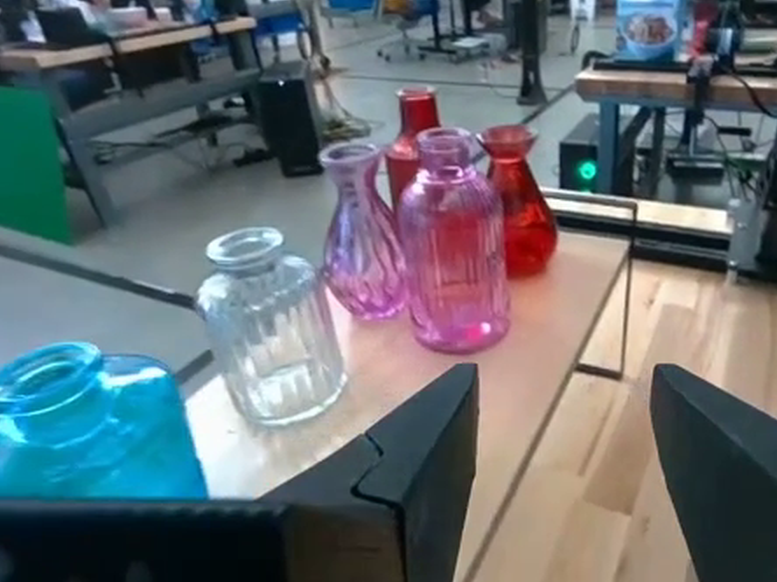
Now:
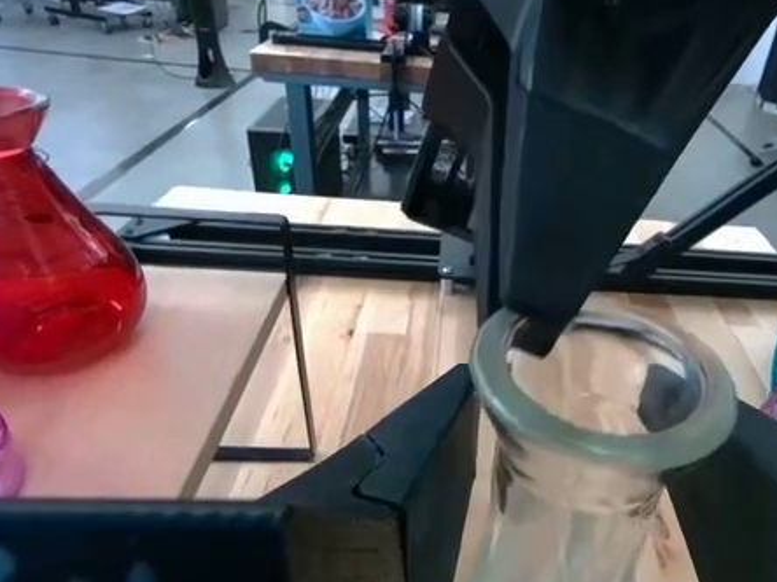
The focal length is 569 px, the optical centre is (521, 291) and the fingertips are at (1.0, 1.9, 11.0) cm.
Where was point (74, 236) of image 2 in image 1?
[532, 207]
